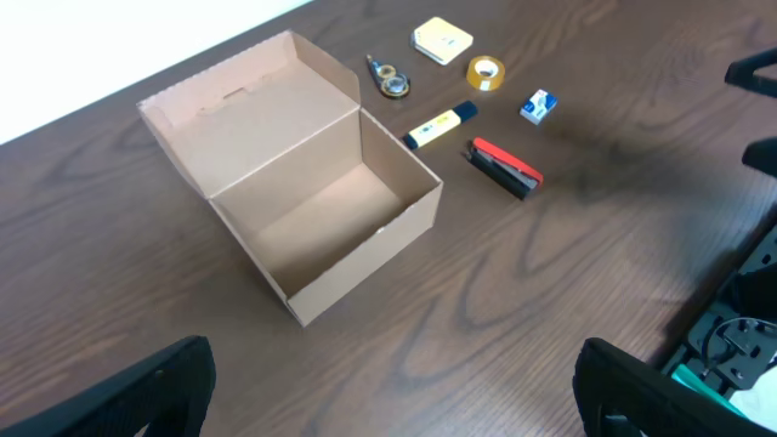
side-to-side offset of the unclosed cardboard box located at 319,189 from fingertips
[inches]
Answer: 3.6in left, more or less.
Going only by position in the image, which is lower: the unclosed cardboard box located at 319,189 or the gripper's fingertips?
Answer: The gripper's fingertips are lower in the image.
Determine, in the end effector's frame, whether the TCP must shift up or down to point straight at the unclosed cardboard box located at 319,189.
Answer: You'd move down.
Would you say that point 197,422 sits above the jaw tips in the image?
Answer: No.
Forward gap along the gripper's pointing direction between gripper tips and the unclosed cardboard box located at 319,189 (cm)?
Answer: It's 39.8cm.
